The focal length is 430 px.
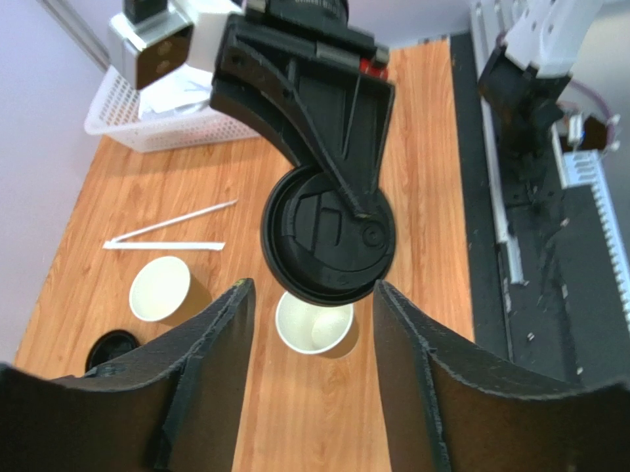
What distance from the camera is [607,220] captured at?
1.627 feet

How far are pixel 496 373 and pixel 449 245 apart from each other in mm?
498

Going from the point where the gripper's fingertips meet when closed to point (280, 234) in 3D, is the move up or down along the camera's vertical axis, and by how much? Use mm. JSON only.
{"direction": "up", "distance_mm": 21}

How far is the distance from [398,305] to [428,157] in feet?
1.779

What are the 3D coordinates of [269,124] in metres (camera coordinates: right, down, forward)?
(-0.028, -0.069, 0.265)

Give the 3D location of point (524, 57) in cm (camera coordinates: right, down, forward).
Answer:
(22.1, -19.0, 44.9)

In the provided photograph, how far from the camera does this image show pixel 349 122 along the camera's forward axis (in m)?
0.248

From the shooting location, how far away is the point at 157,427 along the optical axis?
0.058 m

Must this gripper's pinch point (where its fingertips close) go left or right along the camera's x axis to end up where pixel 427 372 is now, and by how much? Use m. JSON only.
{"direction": "right", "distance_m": 0.021}

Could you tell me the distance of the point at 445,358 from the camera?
8.2cm

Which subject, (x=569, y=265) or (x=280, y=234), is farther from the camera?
(x=569, y=265)

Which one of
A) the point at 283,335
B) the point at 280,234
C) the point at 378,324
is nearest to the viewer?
the point at 378,324

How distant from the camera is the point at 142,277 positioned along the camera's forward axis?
56.5cm

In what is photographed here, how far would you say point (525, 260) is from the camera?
0.507m

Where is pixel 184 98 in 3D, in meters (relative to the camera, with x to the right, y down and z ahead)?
(-0.228, -0.241, 0.744)

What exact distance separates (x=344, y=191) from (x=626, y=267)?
1.314ft

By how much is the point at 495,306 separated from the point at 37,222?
0.746 meters

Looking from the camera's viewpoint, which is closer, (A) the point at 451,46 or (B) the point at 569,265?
(B) the point at 569,265

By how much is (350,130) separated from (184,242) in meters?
0.502

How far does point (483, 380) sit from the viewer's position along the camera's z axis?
0.068 metres

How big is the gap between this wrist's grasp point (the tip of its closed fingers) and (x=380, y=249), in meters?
0.123

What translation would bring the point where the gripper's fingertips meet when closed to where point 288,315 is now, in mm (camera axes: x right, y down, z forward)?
(-30, 71, 339)

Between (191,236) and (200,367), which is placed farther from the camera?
(191,236)

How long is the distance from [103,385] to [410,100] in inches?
27.30

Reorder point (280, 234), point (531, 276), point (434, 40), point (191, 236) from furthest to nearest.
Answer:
1. point (434, 40)
2. point (191, 236)
3. point (531, 276)
4. point (280, 234)

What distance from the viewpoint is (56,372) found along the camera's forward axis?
2.116 feet

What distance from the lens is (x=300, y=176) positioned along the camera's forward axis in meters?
0.263
